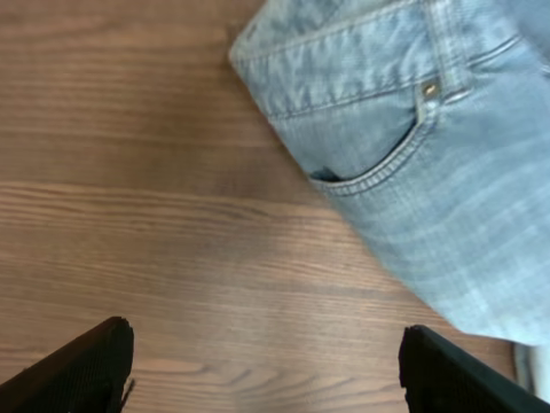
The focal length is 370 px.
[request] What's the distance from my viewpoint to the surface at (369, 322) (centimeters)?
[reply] around 32.2 cm
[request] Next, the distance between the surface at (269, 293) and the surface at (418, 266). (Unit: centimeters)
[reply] around 12.4 cm
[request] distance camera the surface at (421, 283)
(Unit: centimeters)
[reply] around 26.6 cm
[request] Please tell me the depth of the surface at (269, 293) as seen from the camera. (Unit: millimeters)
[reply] around 318 mm
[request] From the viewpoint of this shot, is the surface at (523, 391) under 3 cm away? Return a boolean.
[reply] false
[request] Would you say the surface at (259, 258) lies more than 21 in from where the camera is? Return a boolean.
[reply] false
